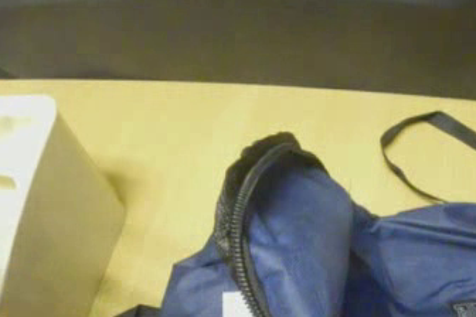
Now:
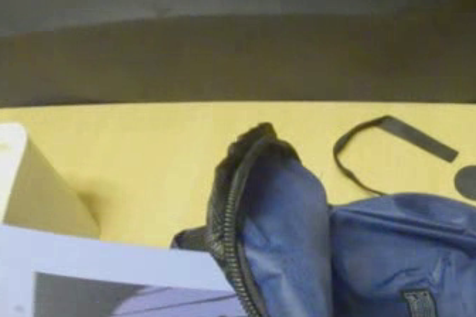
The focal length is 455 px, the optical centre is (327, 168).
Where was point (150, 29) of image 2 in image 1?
[195, 4]
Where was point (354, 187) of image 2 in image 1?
[401, 185]
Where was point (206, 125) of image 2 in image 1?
[246, 109]
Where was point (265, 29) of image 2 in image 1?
[320, 12]
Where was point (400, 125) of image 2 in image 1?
[451, 122]
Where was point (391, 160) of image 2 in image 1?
[441, 158]
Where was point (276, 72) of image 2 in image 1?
[326, 58]
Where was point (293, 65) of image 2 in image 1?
[345, 52]
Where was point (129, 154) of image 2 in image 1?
[162, 136]
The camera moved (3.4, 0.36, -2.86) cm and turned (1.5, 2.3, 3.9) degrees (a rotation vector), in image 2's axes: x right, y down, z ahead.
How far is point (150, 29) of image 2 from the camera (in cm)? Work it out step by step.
Same point in image 1: (195, 4)
Lens distortion: too large to triangulate
Depth ≈ 54.9 cm
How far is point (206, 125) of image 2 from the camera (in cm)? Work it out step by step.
Same point in image 1: (246, 109)
Lens distortion: too large to triangulate
Depth ≈ 63.4 cm
